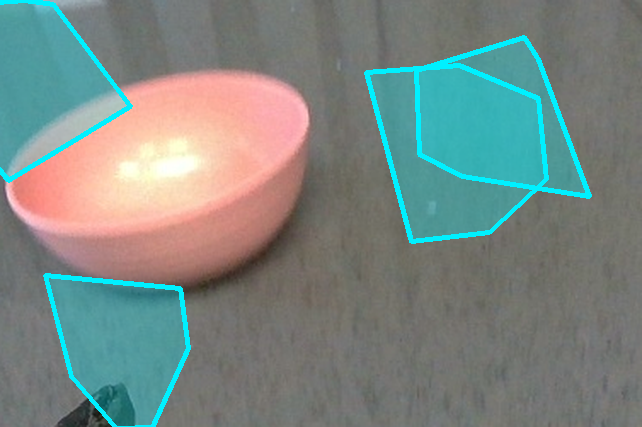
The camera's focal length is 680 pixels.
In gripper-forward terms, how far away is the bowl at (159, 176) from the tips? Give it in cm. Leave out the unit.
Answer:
26.0
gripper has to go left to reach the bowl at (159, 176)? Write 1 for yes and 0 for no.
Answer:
1
